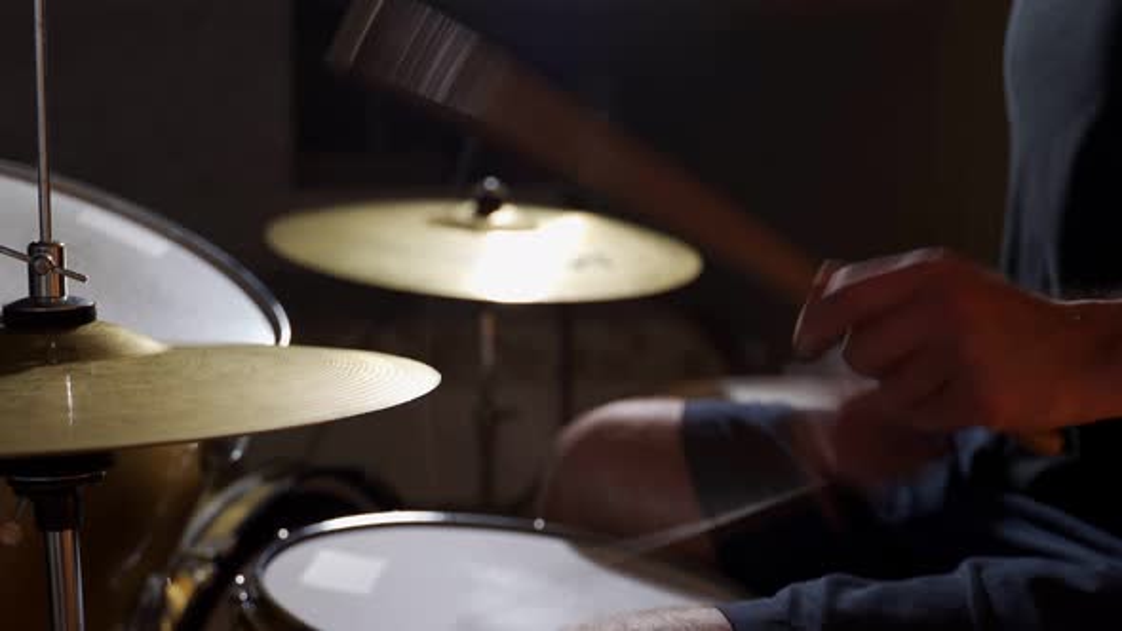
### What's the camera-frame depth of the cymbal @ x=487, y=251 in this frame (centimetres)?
192.3 cm

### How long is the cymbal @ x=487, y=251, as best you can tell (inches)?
18.1 in

